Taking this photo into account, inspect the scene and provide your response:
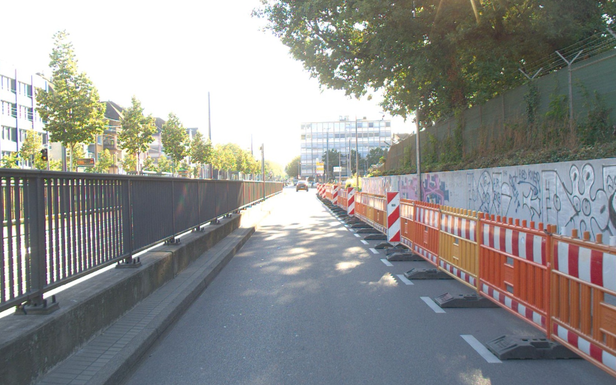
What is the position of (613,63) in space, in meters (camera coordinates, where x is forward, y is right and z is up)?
(12.71, 6.38, 2.57)

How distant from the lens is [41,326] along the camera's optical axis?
4215mm

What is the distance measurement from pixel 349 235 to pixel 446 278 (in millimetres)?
7804

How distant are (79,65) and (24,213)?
21189mm

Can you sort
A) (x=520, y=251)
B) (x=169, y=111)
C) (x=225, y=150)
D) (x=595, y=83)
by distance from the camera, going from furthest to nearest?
(x=225, y=150) > (x=169, y=111) > (x=595, y=83) > (x=520, y=251)

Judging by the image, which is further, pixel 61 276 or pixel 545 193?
pixel 545 193

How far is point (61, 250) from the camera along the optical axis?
506 centimetres

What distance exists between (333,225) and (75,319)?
16.8m

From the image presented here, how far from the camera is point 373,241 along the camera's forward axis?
51.1ft

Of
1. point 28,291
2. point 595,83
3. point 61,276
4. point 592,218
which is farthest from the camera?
point 595,83

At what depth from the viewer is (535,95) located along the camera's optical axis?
16.8 meters

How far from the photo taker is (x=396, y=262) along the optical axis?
11.6m

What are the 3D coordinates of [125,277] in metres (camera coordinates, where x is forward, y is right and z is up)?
(6.26, -1.85, -0.82)

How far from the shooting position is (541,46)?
1820 centimetres

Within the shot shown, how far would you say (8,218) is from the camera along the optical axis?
421cm

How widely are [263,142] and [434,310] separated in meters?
27.0

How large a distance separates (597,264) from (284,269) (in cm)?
651

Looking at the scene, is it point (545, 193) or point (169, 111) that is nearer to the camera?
point (545, 193)

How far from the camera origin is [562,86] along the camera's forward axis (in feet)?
49.9

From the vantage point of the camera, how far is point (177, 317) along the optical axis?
6532mm

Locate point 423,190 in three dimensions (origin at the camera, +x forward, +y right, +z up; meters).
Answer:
(24.55, 4.64, 0.07)

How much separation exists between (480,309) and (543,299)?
1.58m

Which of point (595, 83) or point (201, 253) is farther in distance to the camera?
point (595, 83)
